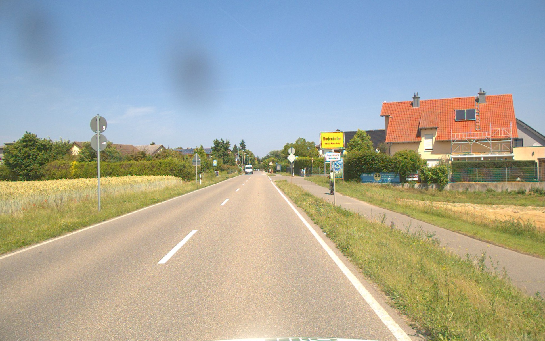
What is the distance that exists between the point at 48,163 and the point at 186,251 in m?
63.6

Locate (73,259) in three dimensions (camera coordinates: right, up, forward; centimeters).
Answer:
(-365, -157, 824)

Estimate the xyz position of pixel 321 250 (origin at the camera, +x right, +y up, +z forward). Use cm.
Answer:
(87, -154, 890)

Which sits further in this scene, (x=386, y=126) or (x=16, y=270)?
(x=386, y=126)

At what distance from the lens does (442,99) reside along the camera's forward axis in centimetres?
5868

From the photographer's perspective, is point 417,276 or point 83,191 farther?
point 83,191

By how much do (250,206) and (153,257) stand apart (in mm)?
11124

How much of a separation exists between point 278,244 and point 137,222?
6.16 meters

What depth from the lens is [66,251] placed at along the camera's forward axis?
30.0 ft

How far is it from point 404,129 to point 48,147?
4918 centimetres

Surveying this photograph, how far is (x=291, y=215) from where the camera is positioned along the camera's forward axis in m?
15.6

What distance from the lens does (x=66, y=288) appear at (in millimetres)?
6053

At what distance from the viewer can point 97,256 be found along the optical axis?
27.6ft

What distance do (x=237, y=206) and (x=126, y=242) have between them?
940 cm

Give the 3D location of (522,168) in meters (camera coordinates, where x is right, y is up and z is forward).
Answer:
(22.57, -0.03, 42.20)

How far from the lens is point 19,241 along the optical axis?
9978 mm

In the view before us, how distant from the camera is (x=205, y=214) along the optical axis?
52.4 ft

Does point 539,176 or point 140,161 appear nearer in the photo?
point 539,176

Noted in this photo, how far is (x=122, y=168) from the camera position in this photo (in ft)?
194

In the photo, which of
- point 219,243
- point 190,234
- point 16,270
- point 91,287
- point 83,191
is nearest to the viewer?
point 91,287

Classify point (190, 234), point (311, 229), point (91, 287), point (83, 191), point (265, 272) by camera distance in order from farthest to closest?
point (83, 191) → point (311, 229) → point (190, 234) → point (265, 272) → point (91, 287)

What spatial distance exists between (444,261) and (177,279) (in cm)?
453

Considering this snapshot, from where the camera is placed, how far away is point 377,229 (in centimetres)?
1122
